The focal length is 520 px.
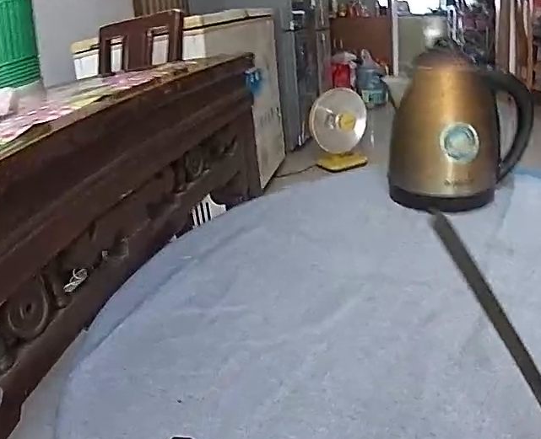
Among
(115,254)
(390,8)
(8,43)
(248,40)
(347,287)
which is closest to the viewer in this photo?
(347,287)

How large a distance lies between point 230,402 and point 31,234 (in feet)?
0.79

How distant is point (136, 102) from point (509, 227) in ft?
1.59

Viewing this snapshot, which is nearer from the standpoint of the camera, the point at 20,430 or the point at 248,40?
the point at 20,430

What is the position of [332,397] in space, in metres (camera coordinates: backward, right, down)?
(-0.367, 0.045, 0.132)

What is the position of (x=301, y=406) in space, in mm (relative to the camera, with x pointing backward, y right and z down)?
(-362, 21, 136)

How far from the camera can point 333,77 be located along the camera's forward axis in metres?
3.98

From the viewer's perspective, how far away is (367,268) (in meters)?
0.54

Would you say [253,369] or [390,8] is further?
[390,8]

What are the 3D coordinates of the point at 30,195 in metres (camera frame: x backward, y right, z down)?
(-0.446, -0.223, -0.030)

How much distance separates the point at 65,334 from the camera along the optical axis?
1.617ft

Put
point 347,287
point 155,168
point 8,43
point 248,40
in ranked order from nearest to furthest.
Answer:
point 347,287, point 155,168, point 8,43, point 248,40

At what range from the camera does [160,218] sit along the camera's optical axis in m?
0.71

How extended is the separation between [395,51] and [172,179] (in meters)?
3.96

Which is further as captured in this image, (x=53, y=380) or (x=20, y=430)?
(x=53, y=380)

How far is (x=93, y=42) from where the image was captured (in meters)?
1.65

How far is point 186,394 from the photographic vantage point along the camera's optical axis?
391 mm

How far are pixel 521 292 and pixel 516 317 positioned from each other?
0.05 metres

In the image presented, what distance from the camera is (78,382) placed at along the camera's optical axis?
424 mm

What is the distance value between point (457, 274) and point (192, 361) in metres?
0.28

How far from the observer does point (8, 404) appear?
1.309 feet

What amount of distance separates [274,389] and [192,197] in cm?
46.3

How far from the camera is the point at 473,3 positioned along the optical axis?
403.0 cm
